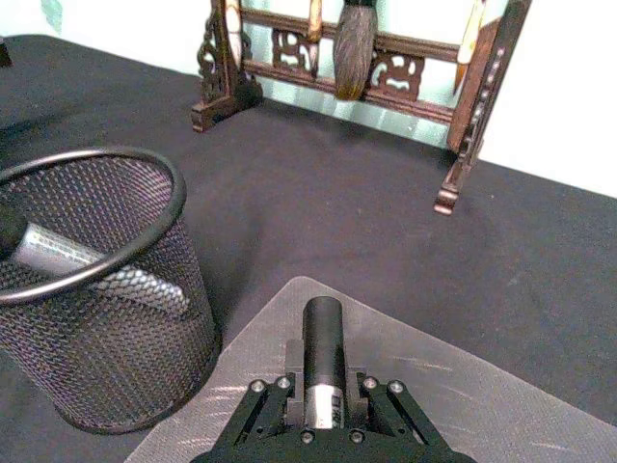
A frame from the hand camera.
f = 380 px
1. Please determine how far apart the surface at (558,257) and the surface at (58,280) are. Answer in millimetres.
284 millimetres
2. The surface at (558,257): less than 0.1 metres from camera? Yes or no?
no
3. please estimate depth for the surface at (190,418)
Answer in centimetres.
17.2 centimetres
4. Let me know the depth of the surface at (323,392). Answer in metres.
0.142 metres
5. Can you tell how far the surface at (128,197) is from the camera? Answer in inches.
7.1 inches
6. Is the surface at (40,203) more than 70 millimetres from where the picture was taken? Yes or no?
yes
